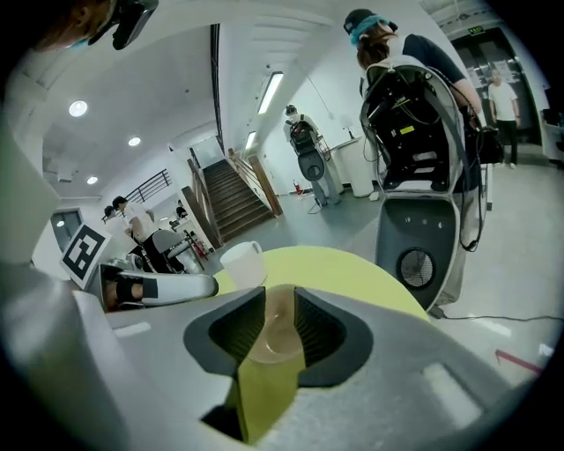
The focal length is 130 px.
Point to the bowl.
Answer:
(275, 339)

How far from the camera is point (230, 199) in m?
3.257

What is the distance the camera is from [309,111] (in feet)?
6.537

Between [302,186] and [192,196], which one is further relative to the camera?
[302,186]

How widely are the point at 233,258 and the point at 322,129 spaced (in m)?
2.600

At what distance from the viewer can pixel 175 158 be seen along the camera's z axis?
2.394m

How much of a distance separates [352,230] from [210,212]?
2920 millimetres

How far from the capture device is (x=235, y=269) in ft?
0.871

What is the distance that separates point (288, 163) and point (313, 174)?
216.3cm

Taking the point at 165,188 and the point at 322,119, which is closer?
the point at 322,119

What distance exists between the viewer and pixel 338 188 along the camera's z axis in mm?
2016

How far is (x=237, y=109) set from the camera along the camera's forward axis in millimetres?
2219

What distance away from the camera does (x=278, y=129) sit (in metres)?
3.092

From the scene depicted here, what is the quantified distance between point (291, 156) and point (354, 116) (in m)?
2.049

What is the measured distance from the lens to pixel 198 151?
5374mm

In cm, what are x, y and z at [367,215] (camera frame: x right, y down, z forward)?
(85.3, -6.1, 115.1)

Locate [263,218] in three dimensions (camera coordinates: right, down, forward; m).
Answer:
(-0.327, -0.054, 2.587)

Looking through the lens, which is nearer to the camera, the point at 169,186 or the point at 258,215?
the point at 258,215
